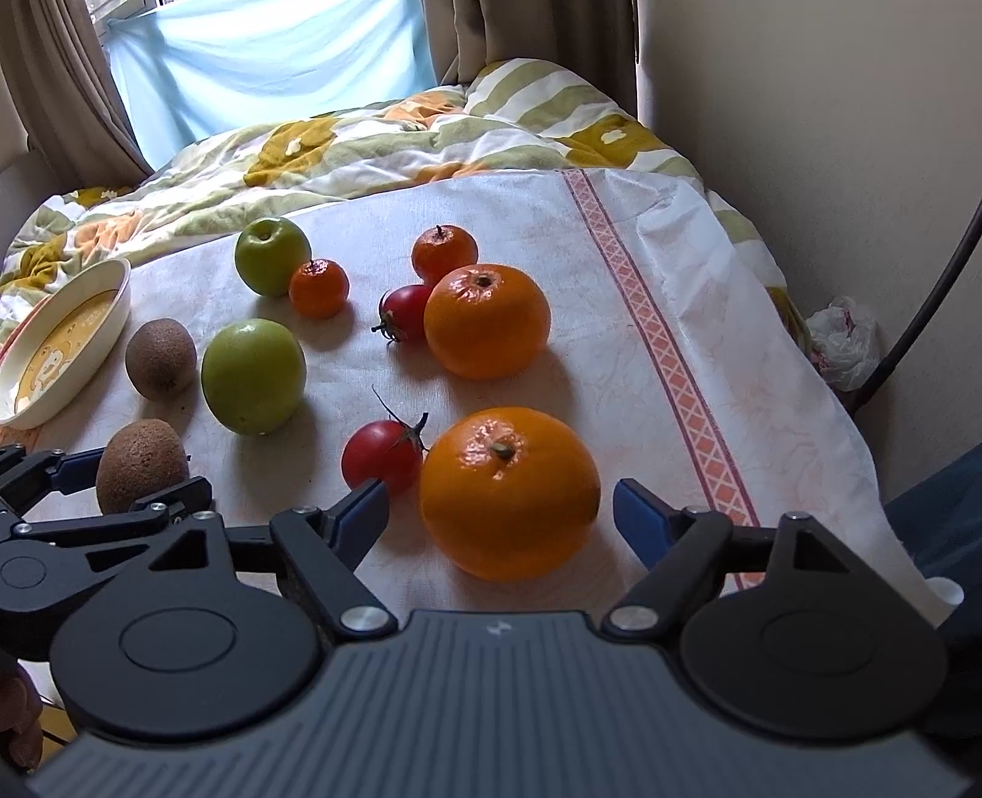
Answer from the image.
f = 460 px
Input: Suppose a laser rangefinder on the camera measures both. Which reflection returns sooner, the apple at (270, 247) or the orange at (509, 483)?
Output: the orange
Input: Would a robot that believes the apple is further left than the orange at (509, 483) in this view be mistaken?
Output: no
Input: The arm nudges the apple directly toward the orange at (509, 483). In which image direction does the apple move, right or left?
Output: right
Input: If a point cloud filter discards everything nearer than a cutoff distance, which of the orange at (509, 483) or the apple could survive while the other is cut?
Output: the apple
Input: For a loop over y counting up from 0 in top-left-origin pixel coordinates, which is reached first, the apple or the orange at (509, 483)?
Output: the apple
